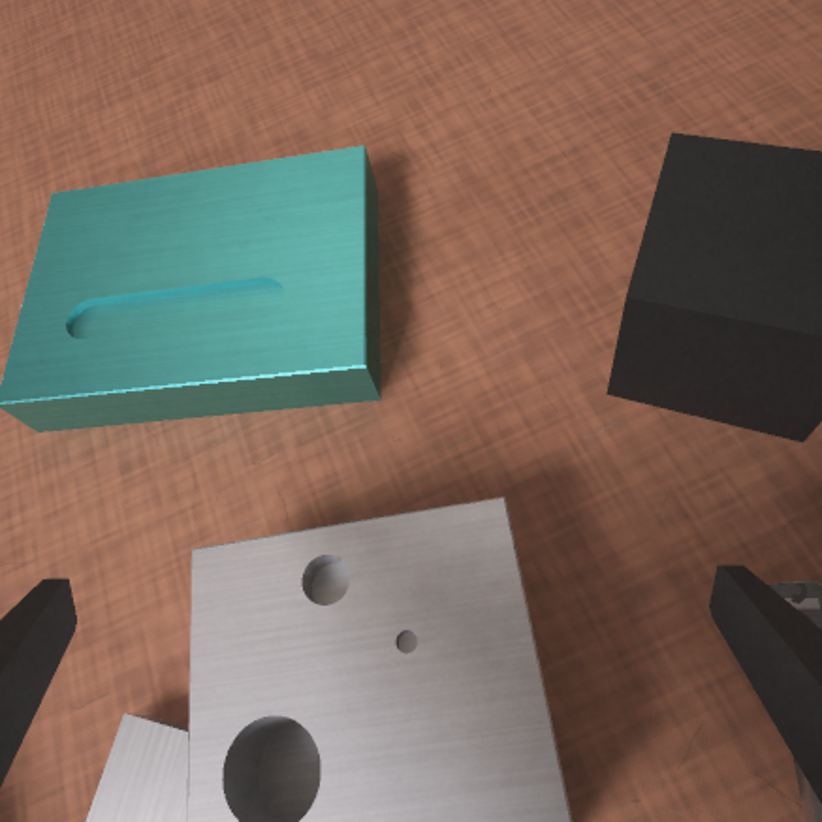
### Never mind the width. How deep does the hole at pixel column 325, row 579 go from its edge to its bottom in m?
0.009

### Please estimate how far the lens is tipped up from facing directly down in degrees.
26

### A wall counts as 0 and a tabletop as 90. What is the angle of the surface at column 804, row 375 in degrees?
0

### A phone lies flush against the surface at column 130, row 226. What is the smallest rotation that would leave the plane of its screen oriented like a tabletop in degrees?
0

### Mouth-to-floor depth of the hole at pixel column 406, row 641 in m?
0.003

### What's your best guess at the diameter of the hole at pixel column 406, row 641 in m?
0.005

